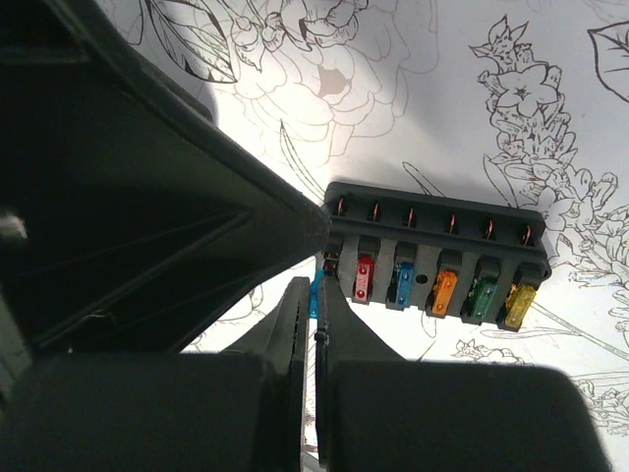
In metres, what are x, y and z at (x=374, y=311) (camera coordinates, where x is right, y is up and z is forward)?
(0.032, -0.040, 0.215)

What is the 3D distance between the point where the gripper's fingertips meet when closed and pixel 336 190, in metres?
0.048

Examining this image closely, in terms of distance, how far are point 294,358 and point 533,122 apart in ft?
0.438

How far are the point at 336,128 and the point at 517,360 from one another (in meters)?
0.162

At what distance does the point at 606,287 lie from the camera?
17.8 centimetres

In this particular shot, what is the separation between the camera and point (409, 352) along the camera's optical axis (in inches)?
8.91

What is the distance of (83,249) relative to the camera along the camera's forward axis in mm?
70

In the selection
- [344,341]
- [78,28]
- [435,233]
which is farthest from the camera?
[435,233]

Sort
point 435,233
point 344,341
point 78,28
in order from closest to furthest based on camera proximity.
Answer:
point 78,28, point 344,341, point 435,233

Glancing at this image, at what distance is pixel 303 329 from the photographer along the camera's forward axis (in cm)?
9.2

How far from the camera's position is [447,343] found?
0.712 ft

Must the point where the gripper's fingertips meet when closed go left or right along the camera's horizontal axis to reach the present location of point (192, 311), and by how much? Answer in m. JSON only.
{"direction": "left", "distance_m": 0.025}

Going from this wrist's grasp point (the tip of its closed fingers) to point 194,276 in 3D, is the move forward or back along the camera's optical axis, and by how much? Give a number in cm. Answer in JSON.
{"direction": "back", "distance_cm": 5.6}

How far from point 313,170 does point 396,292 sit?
6.6 centimetres

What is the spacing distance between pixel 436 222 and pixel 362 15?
8.5 centimetres

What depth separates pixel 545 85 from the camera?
0.461ft

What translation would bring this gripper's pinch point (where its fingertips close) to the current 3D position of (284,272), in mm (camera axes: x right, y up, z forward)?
(-13, -1, 66)

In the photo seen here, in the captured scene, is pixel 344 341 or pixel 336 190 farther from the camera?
pixel 336 190

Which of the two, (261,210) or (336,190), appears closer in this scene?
(261,210)

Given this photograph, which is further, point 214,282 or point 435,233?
point 435,233

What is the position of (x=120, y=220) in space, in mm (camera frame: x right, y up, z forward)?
(-38, 3, 73)

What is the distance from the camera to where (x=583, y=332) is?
194 mm

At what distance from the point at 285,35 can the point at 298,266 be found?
0.367 ft

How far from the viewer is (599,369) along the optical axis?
20.4cm

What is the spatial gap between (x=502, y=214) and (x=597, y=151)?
41 millimetres

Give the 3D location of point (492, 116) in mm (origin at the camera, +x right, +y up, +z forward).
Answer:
(68, 48, 150)

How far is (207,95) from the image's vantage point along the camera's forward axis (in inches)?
6.67
